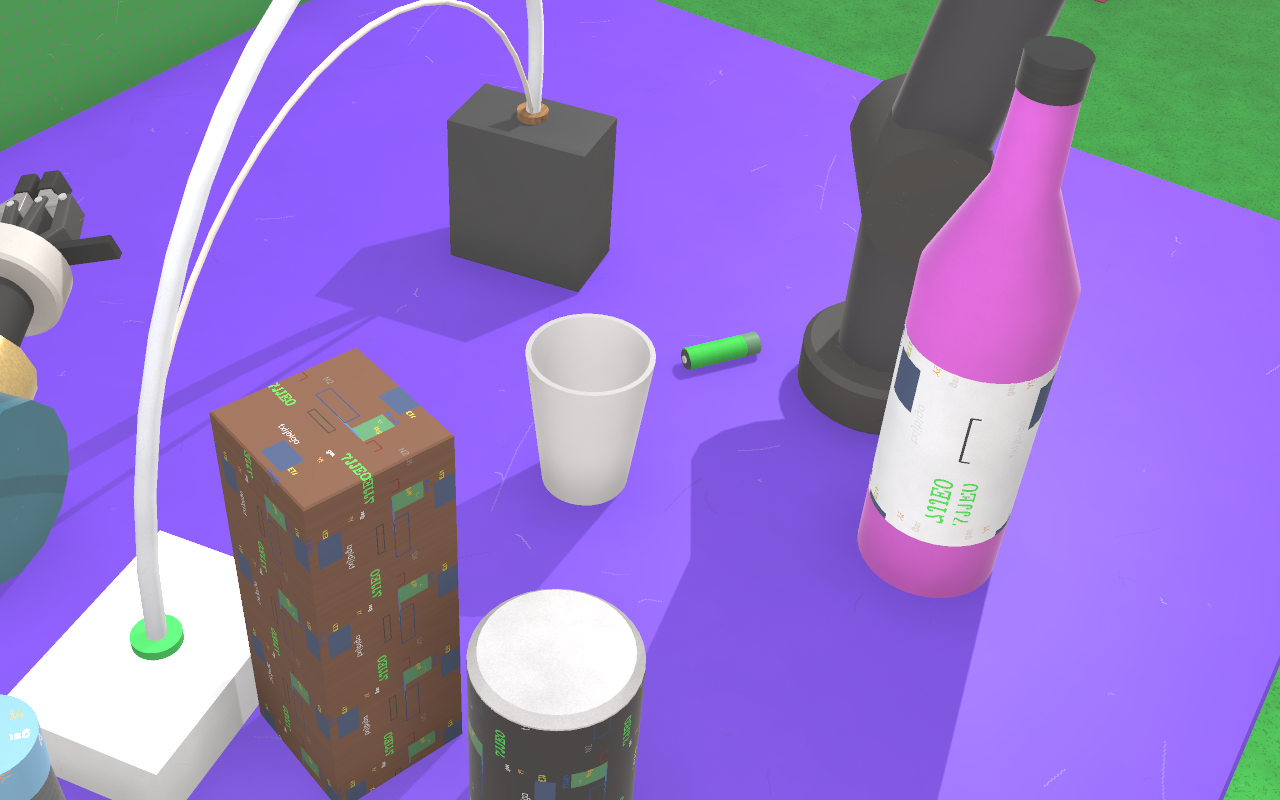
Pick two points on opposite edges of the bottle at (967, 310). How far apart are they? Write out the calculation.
Actual span ≈ 7.4 cm
Opposite edges: (911, 296), (1066, 335)
Span in the image = √((1066 - 911)² + (335 - 296)²) = 160 px
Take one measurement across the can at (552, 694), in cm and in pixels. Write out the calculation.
Actual span ≈ 7.1 cm
Opposite edges: (467, 694), (642, 694)
Span in the image = 642 - 467 = 175 px
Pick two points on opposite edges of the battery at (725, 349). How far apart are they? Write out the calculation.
Actual span ≈ 5.3 cm
Opposite edges: (682, 360), (760, 341)
Span in the image = √((760 - 682)² + (360 - 341)²) = 80 px
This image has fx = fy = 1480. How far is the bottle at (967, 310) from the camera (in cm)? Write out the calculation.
Distance = focal length · actual span / span in the image = 1480 · 7.4 / 160 = 68.5 cm
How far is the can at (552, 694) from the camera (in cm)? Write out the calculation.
Distance = focal length · actual span / span in the image = 1480 · 7.1 / 175 = 60.0 cm
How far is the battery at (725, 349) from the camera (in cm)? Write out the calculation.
Distance = focal length · actual span / span in the image = 1480 · 5.3 / 80 = 98.0 cm
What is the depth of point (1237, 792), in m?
1.461
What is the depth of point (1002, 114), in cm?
77.2
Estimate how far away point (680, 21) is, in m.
1.285
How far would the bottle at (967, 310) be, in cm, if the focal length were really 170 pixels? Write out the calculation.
Distance = focal length · actual span / span in the image = 170 · 7.4 / 160 = 7.9 cm
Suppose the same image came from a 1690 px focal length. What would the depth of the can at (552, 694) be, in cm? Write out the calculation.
Distance = focal length · actual span / span in the image = 1690 · 7.1 / 175 = 68.6 cm
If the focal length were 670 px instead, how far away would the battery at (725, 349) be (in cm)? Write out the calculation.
Distance = focal length · actual span / span in the image = 670 · 5.3 / 80 = 44.4 cm
